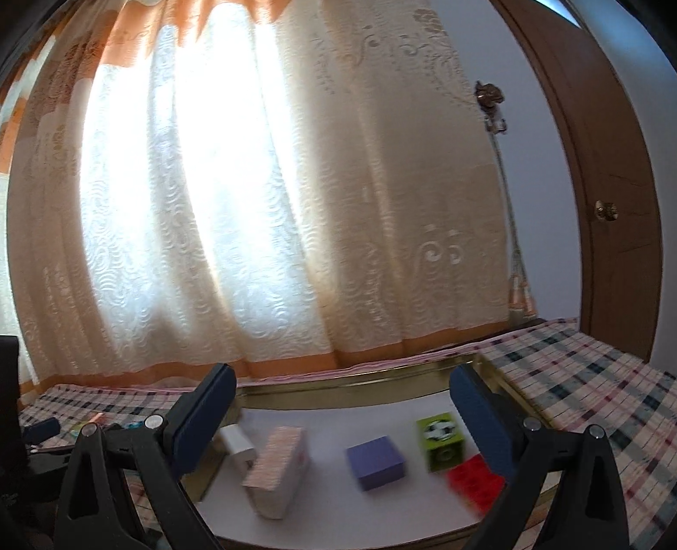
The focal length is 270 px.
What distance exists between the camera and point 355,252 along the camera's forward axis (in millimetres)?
371

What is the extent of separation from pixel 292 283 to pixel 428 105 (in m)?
0.338

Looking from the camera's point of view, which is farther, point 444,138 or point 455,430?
point 444,138

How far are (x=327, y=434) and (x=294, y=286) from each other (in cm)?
20.1

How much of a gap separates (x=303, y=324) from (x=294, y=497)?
0.247 meters

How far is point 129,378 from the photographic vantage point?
14.72 inches

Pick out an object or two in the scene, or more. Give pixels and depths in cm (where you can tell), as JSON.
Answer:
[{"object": "brown door", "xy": [616, 207]}, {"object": "tin", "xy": [360, 383], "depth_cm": 27.6}, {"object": "white charger", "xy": [237, 444], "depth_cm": 18.6}, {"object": "pink patterned box", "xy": [280, 474], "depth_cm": 14.6}, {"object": "red brick", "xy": [475, 479], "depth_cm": 12.1}, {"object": "purple cube", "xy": [376, 463], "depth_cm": 16.9}]

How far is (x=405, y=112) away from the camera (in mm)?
329

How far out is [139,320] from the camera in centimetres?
38.7

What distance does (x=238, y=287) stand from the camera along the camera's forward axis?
14.46 inches

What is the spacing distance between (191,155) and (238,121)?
0.087m

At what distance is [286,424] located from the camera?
0.259 m

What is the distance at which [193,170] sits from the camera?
0.337 metres

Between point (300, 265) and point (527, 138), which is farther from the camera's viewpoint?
point (527, 138)

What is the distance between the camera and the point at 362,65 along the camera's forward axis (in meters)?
0.314

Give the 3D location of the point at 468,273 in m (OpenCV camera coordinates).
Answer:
(0.203, -0.004, 0.383)

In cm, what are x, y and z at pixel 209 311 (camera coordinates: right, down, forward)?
(-19.4, 5.3, 36.7)

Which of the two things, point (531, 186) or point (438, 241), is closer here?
point (438, 241)
